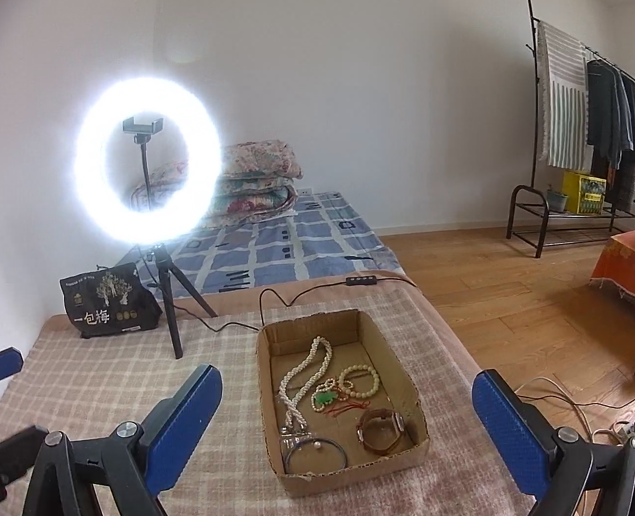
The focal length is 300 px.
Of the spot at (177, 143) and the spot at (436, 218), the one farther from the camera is the spot at (436, 218).
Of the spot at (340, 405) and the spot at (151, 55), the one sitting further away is the spot at (151, 55).
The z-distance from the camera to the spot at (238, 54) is 136 cm.
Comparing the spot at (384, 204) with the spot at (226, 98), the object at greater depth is the spot at (384, 204).
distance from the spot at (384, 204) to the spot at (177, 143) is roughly 128 cm
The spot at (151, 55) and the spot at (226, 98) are 58 cm apart.
